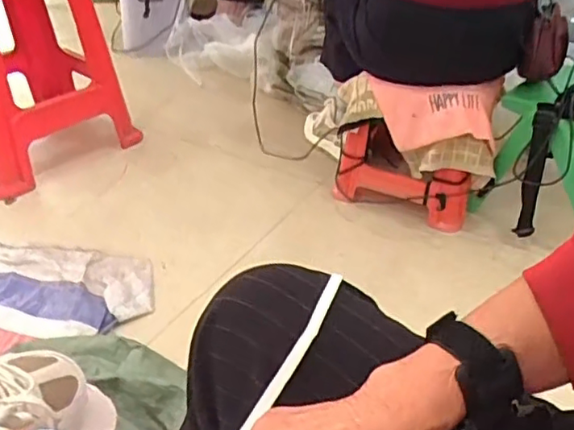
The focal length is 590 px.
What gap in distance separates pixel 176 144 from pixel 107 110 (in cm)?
20.8

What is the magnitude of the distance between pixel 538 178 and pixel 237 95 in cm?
97.6

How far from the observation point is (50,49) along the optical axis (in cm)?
175.0

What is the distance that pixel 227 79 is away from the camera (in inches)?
75.96

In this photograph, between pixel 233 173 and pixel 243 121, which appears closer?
pixel 233 173

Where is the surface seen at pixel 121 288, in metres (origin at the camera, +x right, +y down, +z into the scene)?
(-0.302, 0.135, 1.103)

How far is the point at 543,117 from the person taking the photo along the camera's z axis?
106.5 cm

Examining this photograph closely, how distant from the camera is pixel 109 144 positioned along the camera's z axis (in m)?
1.642

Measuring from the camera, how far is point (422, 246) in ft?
4.111

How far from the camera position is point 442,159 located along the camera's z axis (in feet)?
3.820

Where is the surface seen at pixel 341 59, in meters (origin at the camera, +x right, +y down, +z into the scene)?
(0.145, -0.410, 1.576)

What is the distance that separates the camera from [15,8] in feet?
5.491

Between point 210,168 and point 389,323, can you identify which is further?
point 210,168

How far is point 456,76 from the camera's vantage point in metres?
1.531

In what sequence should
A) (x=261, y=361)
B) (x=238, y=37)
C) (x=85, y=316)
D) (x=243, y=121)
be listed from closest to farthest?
(x=261, y=361), (x=85, y=316), (x=243, y=121), (x=238, y=37)

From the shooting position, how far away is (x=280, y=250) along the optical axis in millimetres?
1325

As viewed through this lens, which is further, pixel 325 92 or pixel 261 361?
pixel 325 92

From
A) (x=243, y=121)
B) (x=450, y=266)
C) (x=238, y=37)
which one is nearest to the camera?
(x=450, y=266)

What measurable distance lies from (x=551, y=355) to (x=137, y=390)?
64.5 centimetres

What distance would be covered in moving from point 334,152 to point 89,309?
28.16 inches

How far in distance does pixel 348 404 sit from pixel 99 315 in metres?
0.819

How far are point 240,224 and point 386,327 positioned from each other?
935 mm

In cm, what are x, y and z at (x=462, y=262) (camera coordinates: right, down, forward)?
(37.1, 10.2, 123.7)
